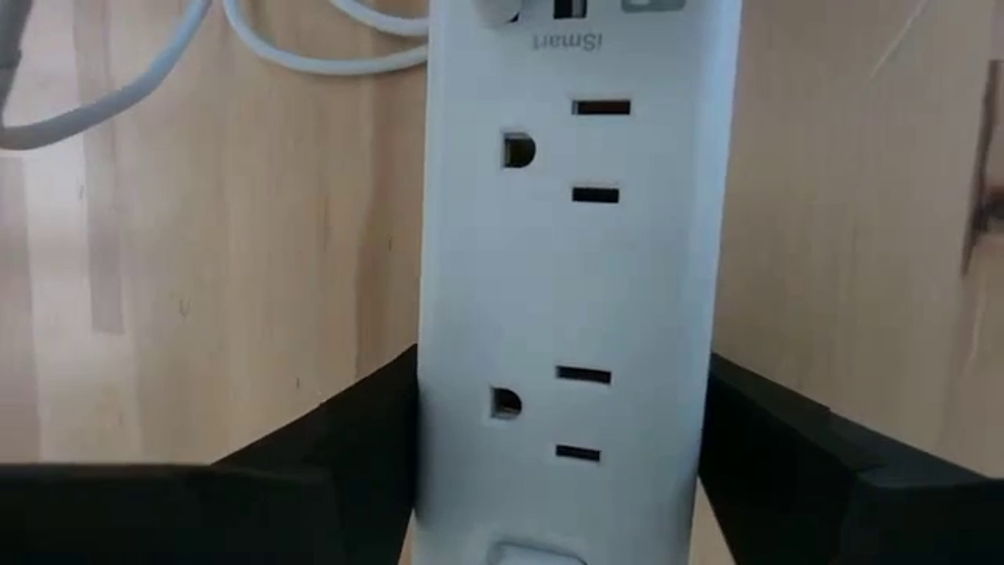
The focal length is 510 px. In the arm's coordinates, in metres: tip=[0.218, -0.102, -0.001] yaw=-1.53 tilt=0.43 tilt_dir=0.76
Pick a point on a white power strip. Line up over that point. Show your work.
White power strip: at (573, 236)
Where the gripper would land: (553, 376)
Gap right in the image ≈ 0.010 m
Gap up in the image ≈ 0.028 m
Image right, in the arm's axes = (cos(yaw), sin(yaw)) = (cos(-1.53), sin(-1.53)) = (0.041, -0.999)
Image up, in the arm's axes = (-sin(yaw), cos(yaw)) = (0.999, 0.041)
Move = gap right * image right + gap up * image up = 0.010 * (0.041, -0.999) + 0.028 * (0.999, 0.041) = (0.028, -0.009) m
Target = tip + move = (0.218, -0.102) + (0.028, -0.009) = (0.246, -0.111) m
Distance to move = sqrt(0.028^2 + (-0.009)^2) = 0.029 m
Lined up before moving (within 0.02 m)? 0.029 >= 0.02, so no
